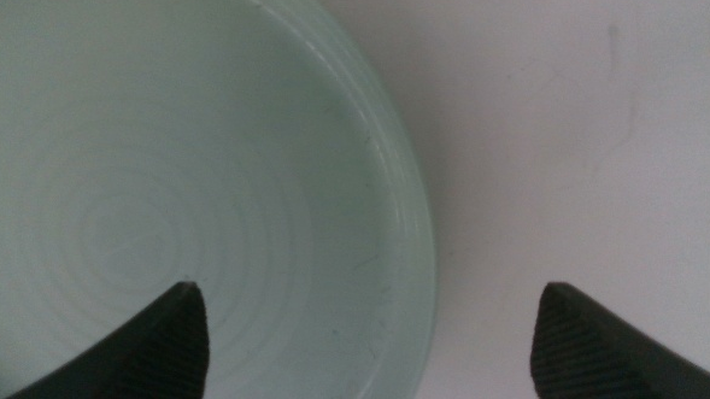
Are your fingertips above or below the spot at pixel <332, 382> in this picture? above
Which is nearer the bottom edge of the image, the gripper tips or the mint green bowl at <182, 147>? the gripper tips
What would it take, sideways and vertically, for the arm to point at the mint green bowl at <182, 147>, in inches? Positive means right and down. [-2.0, -1.1]
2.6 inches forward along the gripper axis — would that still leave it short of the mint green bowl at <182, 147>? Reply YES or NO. NO
